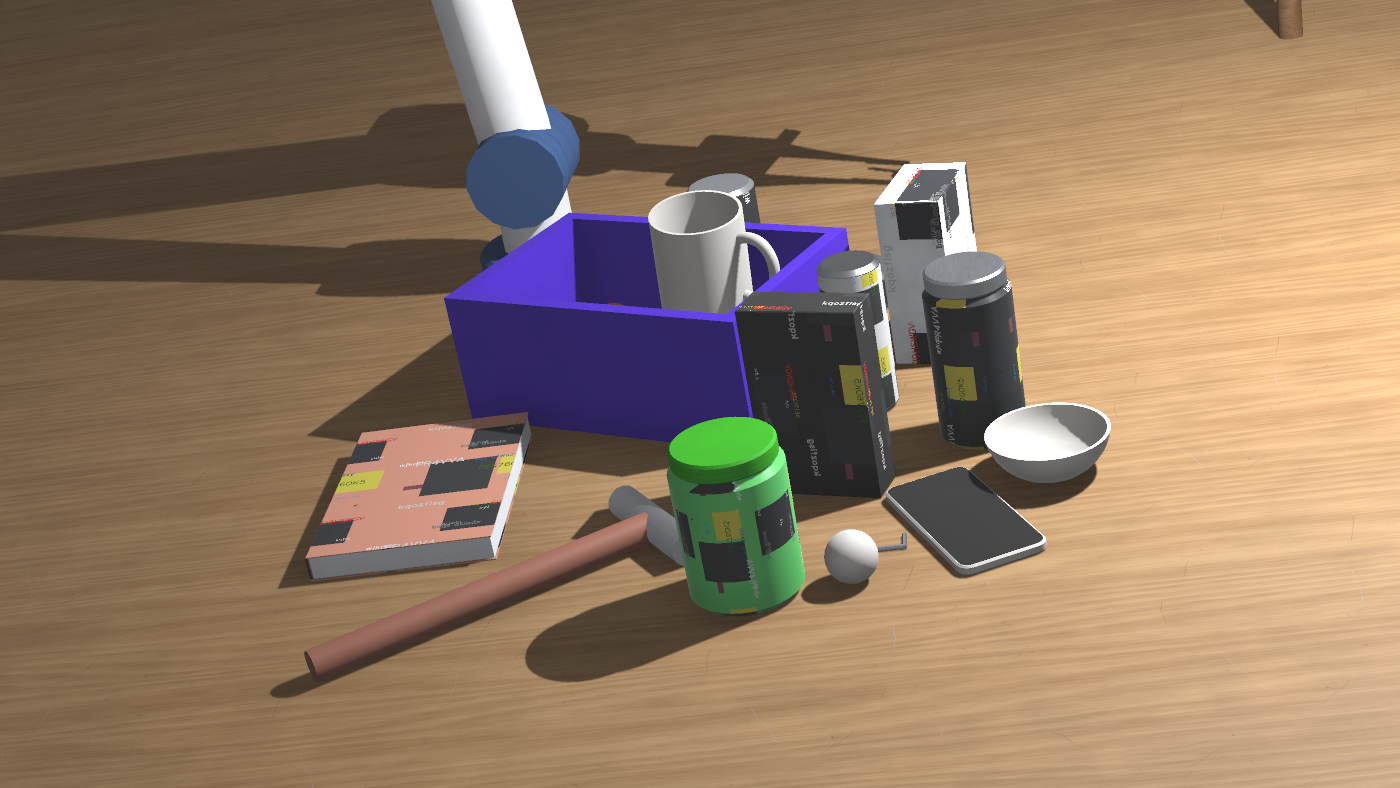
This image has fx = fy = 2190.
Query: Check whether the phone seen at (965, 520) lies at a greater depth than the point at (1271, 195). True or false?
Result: False
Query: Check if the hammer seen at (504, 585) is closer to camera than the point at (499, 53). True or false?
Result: True
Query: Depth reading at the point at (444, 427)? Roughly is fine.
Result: About 1.9 meters
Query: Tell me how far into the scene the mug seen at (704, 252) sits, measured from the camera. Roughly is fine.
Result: About 1.9 meters
